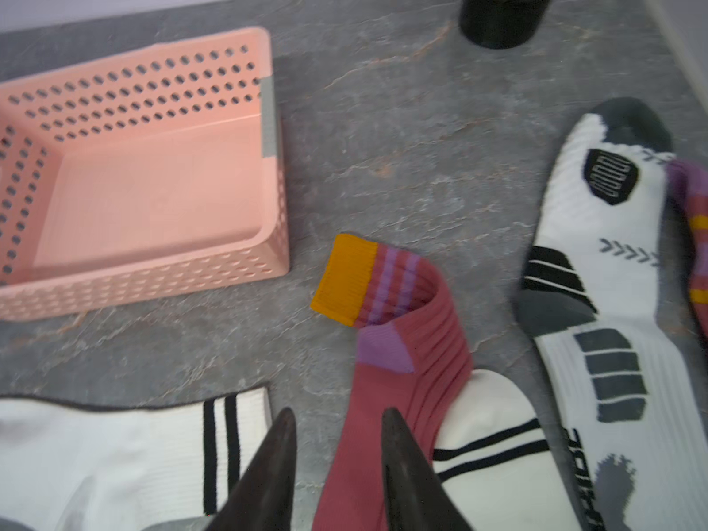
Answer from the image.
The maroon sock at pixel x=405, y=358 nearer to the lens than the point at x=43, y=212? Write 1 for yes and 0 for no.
1
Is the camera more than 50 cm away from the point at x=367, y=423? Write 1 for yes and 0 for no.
0
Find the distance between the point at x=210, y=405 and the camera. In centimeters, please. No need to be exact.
23 cm
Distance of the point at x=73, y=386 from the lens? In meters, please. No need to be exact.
0.25 m
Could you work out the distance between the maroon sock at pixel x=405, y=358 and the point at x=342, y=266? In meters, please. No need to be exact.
0.09 m
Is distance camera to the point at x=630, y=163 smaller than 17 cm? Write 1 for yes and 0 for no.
0
